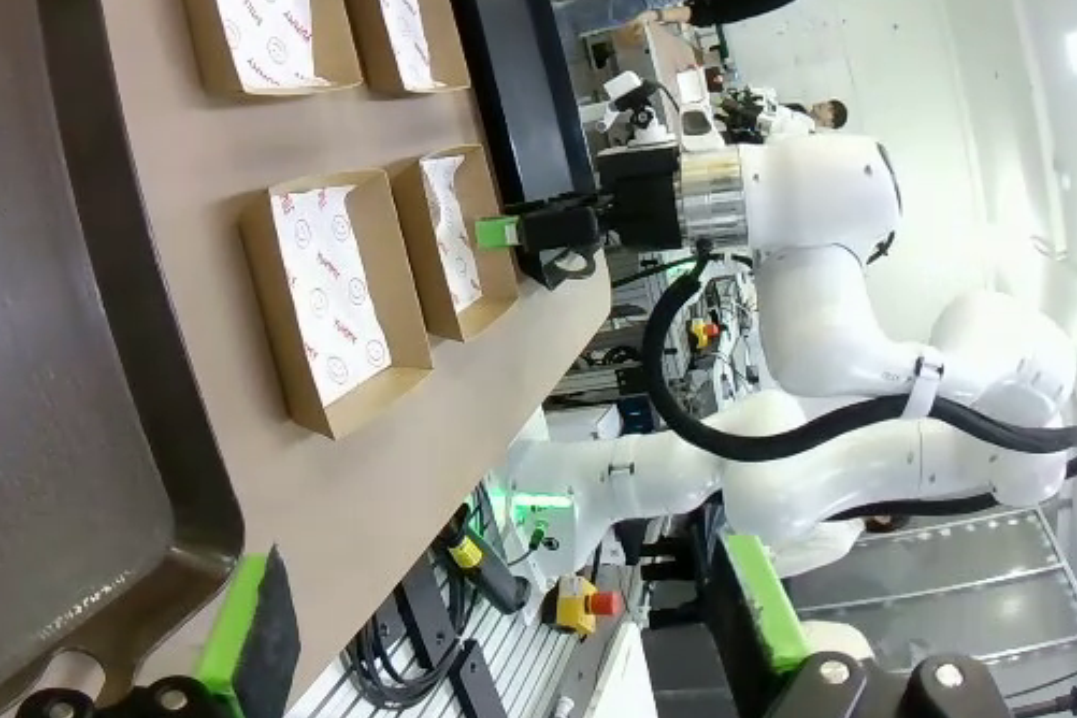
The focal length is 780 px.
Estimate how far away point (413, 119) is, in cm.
62.5
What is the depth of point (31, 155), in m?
0.285
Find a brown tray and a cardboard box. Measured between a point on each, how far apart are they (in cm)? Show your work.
Brown tray: at (24, 497), depth ~ 26.0 cm
Cardboard box: at (340, 418), depth ~ 46.3 cm
Gap in the image plane ~ 8.9 cm
Depth gap = 46.3 - 26.0 = 20.3 cm
Straight-line distance = sqrt(gap in the image plane**2 + depth gap**2) = sqrt(8.9**2 + 20.3**2) = 22.2 cm
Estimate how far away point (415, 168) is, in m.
0.570
